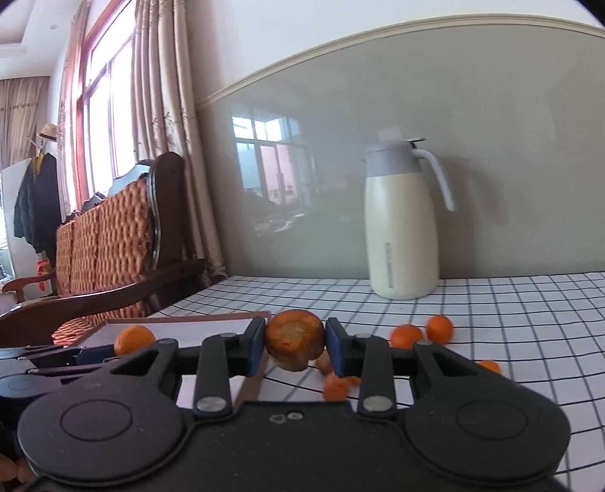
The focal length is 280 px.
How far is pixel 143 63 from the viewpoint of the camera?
73.9 cm

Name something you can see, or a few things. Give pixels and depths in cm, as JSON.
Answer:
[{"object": "held mandarin", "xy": [134, 340], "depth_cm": 19.5}, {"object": "brownish-orange fruit", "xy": [295, 337], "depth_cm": 11.8}, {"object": "box", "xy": [190, 321], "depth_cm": 41.9}]

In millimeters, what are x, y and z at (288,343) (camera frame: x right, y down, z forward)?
(-4, 37, 117)

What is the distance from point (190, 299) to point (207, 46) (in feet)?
2.719

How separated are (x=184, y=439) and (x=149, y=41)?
118.5 centimetres

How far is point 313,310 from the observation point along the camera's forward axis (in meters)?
0.491

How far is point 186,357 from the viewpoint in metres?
0.086

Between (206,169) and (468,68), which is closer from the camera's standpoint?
(468,68)

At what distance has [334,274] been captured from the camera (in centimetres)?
67.7

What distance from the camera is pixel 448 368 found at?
0.243 feet

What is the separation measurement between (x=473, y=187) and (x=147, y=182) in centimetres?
82.5

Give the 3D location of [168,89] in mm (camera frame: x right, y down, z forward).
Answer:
(-419, -545, 729)

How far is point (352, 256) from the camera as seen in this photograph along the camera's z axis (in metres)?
0.643

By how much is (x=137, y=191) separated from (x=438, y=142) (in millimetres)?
820

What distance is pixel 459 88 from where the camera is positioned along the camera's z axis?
42.5cm

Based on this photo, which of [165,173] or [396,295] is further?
[165,173]

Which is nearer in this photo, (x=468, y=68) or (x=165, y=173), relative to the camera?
(x=468, y=68)

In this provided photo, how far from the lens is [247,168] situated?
738 millimetres
